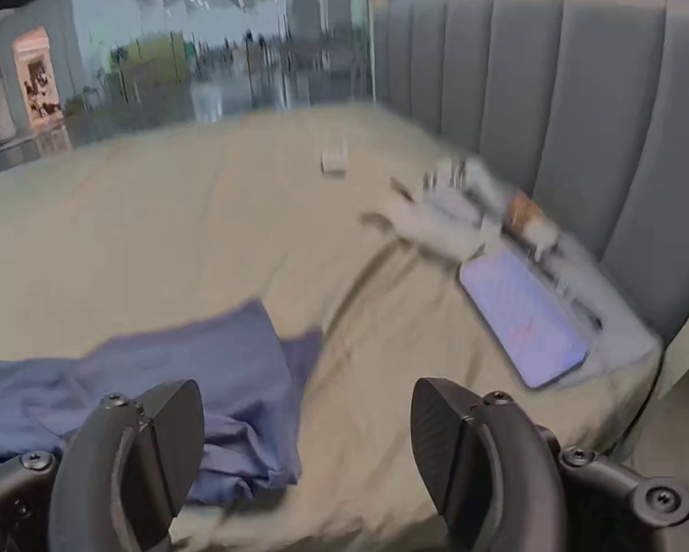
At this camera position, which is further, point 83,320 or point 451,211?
point 451,211

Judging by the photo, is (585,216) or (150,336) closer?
(150,336)

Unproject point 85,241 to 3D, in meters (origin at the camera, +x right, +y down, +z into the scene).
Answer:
(-0.413, -0.047, 0.408)

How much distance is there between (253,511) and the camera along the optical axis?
7.17 inches

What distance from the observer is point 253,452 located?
190 millimetres

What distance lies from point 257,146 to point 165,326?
559mm

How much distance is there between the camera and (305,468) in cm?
21.1

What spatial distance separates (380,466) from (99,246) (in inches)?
18.73

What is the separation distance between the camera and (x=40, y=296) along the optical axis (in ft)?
1.006

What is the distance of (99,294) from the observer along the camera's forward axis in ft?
1.071

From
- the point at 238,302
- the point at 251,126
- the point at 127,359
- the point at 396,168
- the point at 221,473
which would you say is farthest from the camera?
the point at 251,126

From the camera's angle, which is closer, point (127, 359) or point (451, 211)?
point (127, 359)

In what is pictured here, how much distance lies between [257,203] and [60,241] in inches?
14.00

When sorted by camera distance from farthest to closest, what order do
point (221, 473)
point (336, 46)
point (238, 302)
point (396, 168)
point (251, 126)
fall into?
point (336, 46)
point (251, 126)
point (396, 168)
point (238, 302)
point (221, 473)

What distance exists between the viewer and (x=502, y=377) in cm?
27.3

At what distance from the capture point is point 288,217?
18.40 inches

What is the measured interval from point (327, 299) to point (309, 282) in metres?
0.035

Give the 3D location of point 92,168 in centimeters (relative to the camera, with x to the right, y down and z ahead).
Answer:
(-68.2, -28.0, 66.8)

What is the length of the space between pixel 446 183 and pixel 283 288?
11.93 inches

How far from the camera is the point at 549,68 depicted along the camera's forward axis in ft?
1.159

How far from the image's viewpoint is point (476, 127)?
0.568m

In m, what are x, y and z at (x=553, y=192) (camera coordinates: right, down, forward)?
(0.326, -0.119, 0.428)

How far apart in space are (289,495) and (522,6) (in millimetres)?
670
